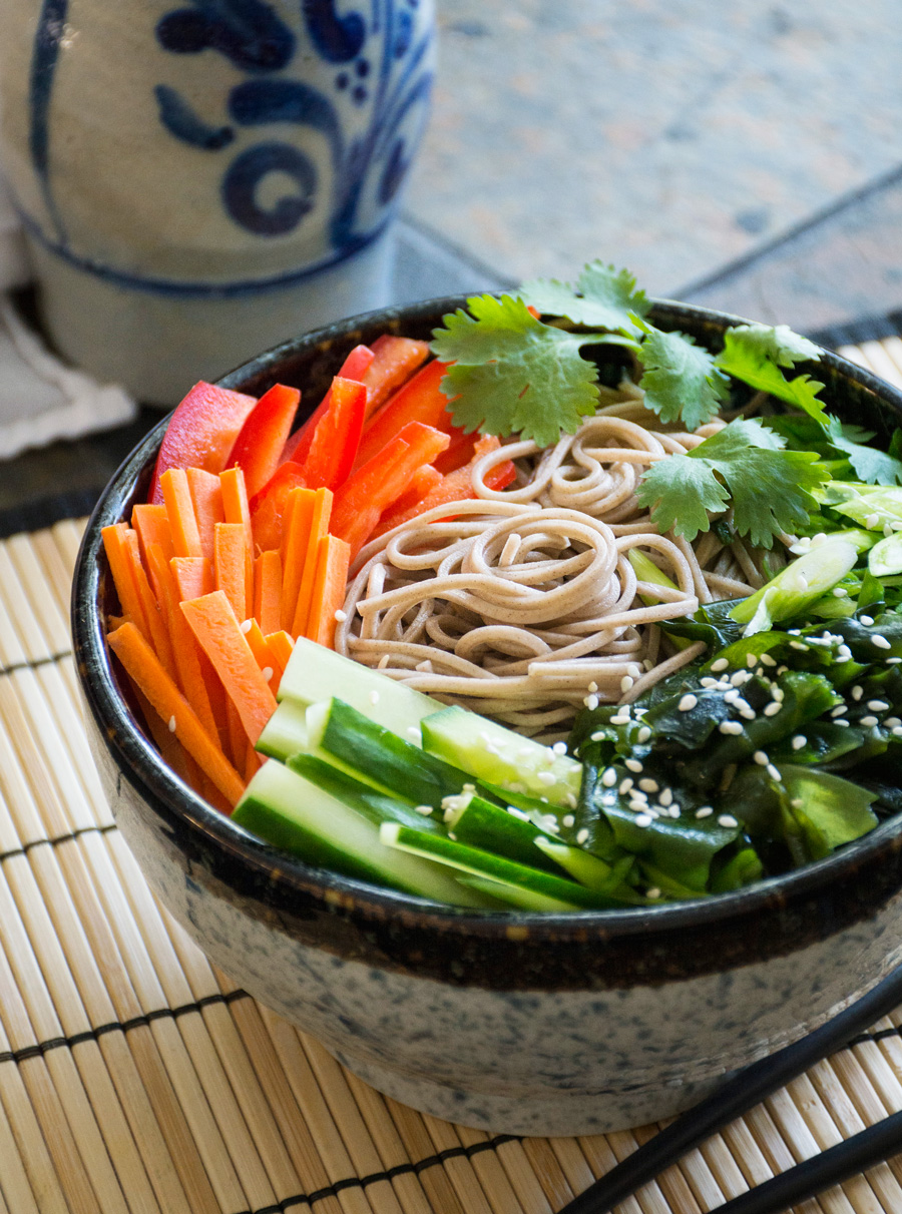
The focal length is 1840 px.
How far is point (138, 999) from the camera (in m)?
0.34
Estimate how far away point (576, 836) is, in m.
0.28
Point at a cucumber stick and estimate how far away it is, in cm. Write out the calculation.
Position in the image: (339, 837)
Endpoints: (247, 789), (484, 905)
Span in the image = √((484 - 247)² + (905 - 789)²) = 264 px
Real span ≈ 4.0 cm
Distance from the camera = focal length · real span / span in the image = 1840 · 4.0 / 264 = 27.9 cm
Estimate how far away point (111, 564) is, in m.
0.32
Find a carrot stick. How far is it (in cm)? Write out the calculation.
Position in the image: (181, 641)
Endpoints: (152, 544), (215, 740)
Span in the image = √((215 - 152)² + (740 - 544)²) = 206 px
Real span ≈ 3.5 cm
Distance from the camera = focal length · real span / span in the image = 1840 · 3.5 / 206 = 31.3 cm
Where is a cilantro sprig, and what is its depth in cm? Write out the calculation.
Position in the image: (734, 481)
Endpoints: (636, 493), (828, 476)
Span in the image = √((828 - 636)² + (493 - 476)²) = 193 px
Real span ≈ 3.5 cm
Distance from the camera = focal length · real span / span in the image = 1840 · 3.5 / 193 = 33.4 cm
